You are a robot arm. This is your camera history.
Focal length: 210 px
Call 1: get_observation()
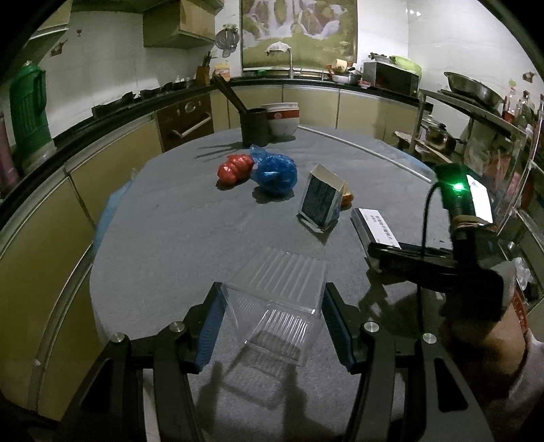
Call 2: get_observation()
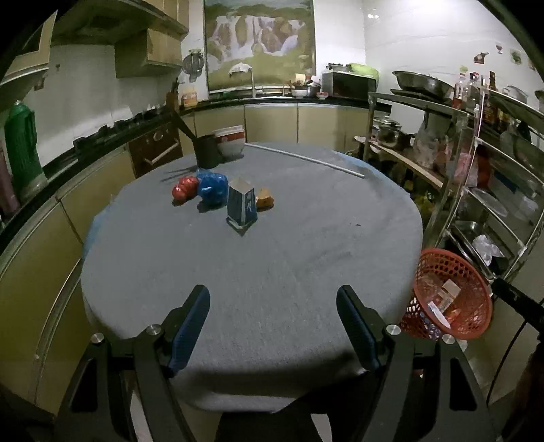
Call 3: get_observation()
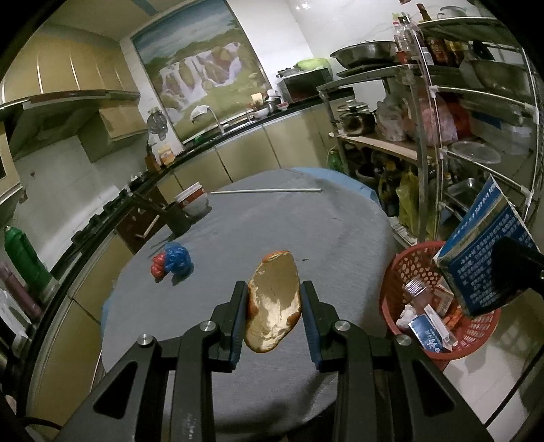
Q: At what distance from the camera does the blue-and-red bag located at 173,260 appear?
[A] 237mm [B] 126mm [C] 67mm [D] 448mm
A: D
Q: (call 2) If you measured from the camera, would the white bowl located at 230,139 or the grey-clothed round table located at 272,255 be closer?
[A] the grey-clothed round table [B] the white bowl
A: A
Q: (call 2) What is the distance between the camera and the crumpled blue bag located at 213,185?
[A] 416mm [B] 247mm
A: A
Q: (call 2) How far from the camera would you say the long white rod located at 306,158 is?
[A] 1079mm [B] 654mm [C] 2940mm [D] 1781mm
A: B
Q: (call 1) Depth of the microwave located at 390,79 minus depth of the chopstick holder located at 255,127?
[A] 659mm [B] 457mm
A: A
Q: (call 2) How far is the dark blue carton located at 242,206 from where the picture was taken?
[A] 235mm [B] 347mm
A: B
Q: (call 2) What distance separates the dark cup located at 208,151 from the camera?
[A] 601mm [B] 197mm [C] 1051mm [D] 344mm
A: A
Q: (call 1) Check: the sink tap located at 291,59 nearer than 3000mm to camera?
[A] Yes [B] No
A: A
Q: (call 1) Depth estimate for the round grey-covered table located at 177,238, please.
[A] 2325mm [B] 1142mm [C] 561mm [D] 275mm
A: D
